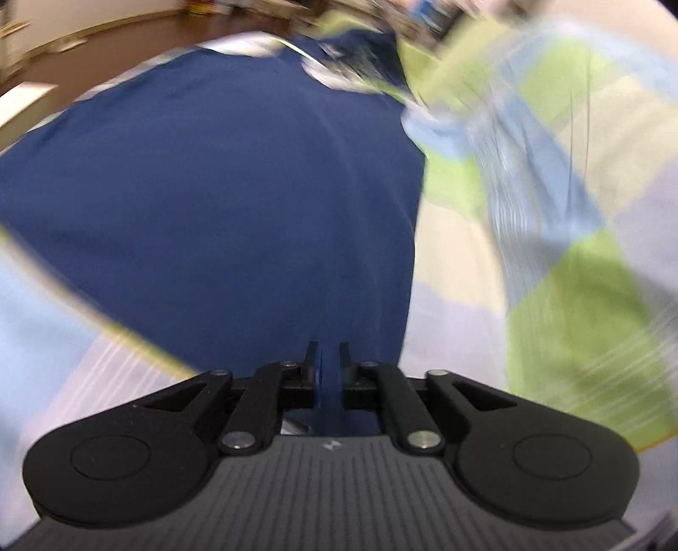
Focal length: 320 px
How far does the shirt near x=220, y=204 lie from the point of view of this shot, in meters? I'd estimate 0.238 m.
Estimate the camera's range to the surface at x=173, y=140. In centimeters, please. Its depth is about 26.0 cm.
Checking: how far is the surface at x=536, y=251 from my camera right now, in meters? I'd estimate 0.286 m.
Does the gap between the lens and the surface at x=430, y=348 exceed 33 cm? No
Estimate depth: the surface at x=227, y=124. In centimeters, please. About 30.5 cm from the camera.
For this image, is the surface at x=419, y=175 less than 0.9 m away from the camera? Yes
